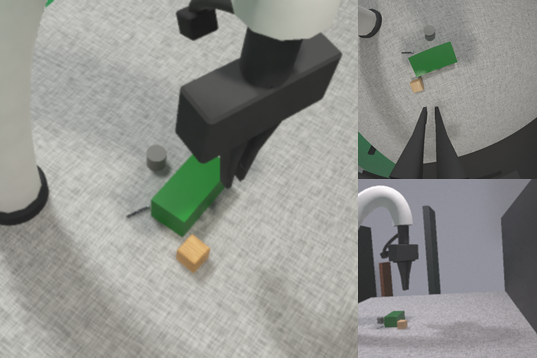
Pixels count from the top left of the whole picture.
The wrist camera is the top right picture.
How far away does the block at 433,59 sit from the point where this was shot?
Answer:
around 21.0 centimeters
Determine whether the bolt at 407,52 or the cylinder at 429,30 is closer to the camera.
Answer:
the cylinder
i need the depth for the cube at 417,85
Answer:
around 24.3 centimeters
